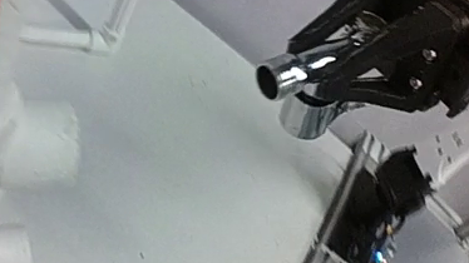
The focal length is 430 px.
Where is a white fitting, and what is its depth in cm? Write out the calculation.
Position in the image: (43, 152)
Edge pixels: (38, 103), (38, 184)
Size in pixels = 184 − 103 = 81 px
True size ≈ 3.2 cm
Distance = focal length × true size / size in pixels = 430 × 3.2 / 81 = 17.0 cm
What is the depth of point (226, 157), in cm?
61.9
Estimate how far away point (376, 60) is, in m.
0.19
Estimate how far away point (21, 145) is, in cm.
15.2
